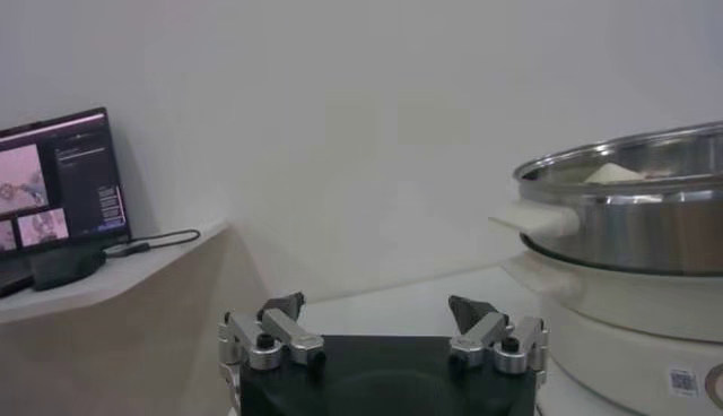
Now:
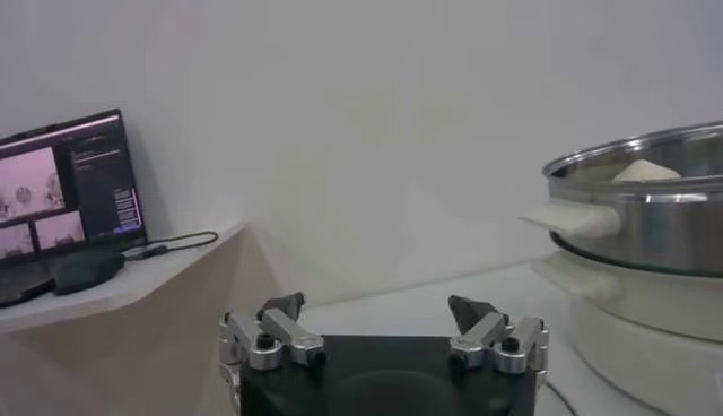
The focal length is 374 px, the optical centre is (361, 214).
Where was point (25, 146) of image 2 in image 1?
[9, 143]
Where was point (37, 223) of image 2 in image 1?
[20, 220]
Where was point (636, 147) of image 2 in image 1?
[604, 151]
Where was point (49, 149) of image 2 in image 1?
[33, 147]
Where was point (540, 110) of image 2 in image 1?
[520, 114]
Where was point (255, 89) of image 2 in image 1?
[241, 90]
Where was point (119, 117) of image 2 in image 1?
[104, 115]
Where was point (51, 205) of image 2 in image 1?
[34, 202]
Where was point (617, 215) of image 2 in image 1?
[577, 216]
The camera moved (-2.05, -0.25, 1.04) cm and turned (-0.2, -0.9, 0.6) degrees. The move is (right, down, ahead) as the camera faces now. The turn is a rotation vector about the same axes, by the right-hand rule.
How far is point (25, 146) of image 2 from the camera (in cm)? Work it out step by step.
Match in image 1: (9, 143)
Lens distortion: small
With the camera's turn undone = (9, 143) rotated by (0.2, 0.9, -0.6) degrees = (19, 146)
Disparity in x = 19 - 25 = -6 px, too small to triangulate
Estimated depth ~ 71.2 cm
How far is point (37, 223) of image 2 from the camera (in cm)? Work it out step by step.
Match in image 1: (20, 220)
Lens distortion: small
With the camera's turn undone = (20, 220) rotated by (0.2, 0.9, -0.6) degrees = (31, 222)
Disparity in x = 31 - 37 = -6 px, too small to triangulate
Estimated depth ~ 71.3 cm
